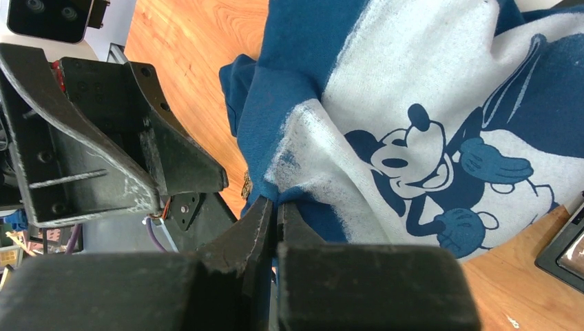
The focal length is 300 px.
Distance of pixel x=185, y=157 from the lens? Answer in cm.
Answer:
About 19.2cm.
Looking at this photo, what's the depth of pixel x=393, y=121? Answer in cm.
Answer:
16.6cm.
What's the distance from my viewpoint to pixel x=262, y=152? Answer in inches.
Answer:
Around 5.9in.
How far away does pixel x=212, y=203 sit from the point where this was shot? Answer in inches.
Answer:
It's roughly 14.2in from the lens.
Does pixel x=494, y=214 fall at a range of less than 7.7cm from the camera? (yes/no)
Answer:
no
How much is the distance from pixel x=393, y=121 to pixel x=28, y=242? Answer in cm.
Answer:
About 89.6cm, straight-line.
